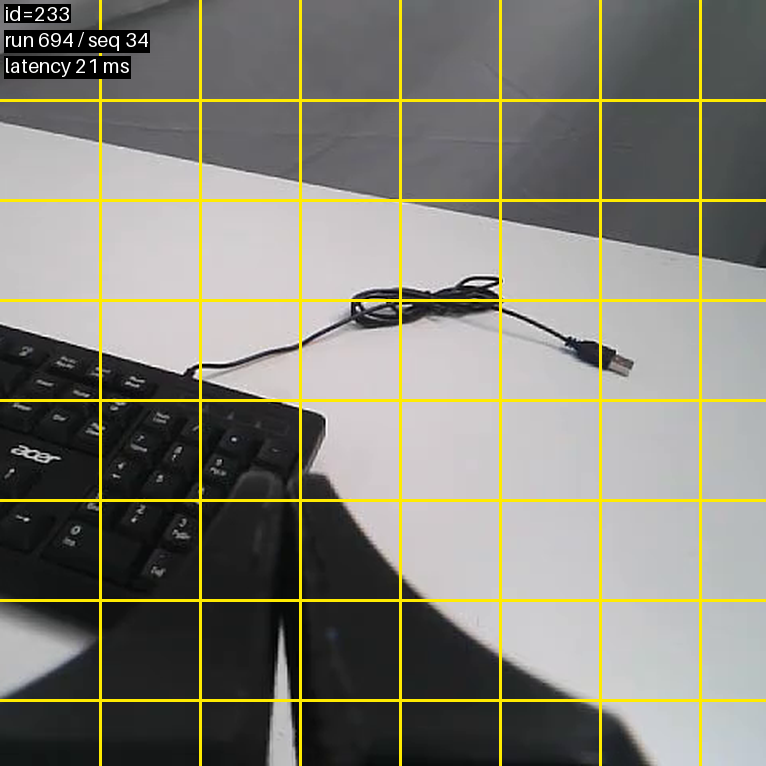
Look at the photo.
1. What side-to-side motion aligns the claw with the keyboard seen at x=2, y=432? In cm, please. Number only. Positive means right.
-12.0
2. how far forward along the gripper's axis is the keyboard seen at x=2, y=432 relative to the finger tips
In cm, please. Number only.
21.7
